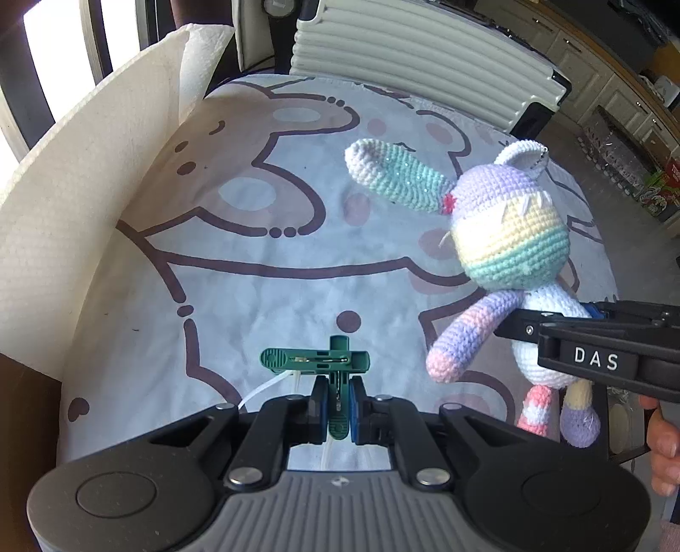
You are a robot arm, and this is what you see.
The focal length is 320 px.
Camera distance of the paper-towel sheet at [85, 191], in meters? 0.192 meters
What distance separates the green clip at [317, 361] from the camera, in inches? 5.4 inches
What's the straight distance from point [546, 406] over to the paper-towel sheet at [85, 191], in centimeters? 37.5 centimeters
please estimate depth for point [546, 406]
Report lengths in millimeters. 154 millimeters
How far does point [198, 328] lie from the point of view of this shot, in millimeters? 244 millimeters
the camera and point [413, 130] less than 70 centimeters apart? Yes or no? yes
